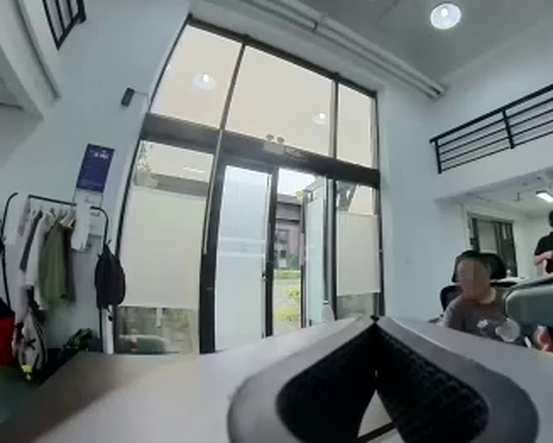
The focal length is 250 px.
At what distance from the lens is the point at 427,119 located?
13.997 feet

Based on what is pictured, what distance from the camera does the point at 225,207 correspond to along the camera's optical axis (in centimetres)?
310.3

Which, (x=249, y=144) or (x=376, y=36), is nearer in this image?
(x=249, y=144)

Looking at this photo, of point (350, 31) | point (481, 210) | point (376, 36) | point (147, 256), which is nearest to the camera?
point (147, 256)

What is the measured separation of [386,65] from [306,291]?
13.242 ft

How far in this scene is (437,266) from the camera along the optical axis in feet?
12.402

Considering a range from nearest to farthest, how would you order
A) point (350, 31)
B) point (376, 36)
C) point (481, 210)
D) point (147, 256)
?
point (147, 256), point (350, 31), point (376, 36), point (481, 210)

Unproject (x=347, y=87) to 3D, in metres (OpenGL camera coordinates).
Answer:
(1.123, 2.374, -4.032)

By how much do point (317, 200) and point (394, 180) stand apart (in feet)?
4.268

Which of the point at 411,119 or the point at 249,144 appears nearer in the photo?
the point at 249,144

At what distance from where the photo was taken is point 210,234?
9.798ft

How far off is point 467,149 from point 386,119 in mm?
1584

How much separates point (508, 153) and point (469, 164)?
72.8 centimetres

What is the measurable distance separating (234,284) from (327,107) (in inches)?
114.59

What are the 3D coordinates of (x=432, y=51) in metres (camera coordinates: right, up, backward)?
(2.852, 3.446, -3.771)

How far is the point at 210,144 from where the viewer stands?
306.0 centimetres

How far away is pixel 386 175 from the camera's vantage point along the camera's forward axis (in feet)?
12.302

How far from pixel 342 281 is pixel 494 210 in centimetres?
465.8

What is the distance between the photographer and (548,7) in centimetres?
164.6

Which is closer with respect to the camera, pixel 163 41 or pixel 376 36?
pixel 163 41

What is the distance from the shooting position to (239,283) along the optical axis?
119.92 inches

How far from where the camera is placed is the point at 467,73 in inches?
134.41

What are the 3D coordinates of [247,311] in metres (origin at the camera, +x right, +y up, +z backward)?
(-0.356, -1.030, -3.024)
